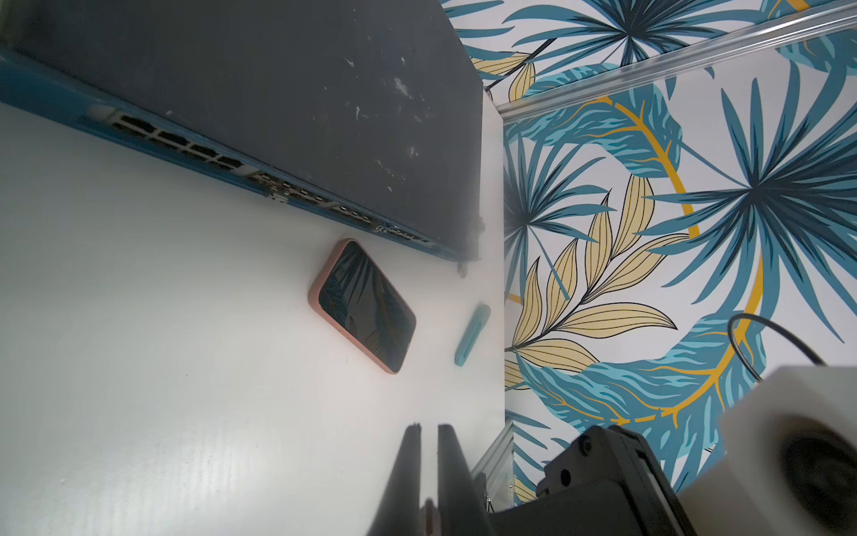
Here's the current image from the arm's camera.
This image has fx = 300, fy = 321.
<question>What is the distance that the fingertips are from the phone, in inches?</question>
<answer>Approx. 8 inches.</answer>
